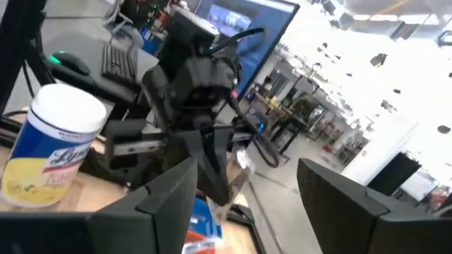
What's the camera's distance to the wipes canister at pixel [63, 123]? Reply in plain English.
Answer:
Relative to the camera, the wipes canister at pixel [63, 123] sits at a depth of 357 mm.
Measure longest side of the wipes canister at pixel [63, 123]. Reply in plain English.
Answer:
The estimate for the length of the wipes canister at pixel [63, 123] is 224 mm.
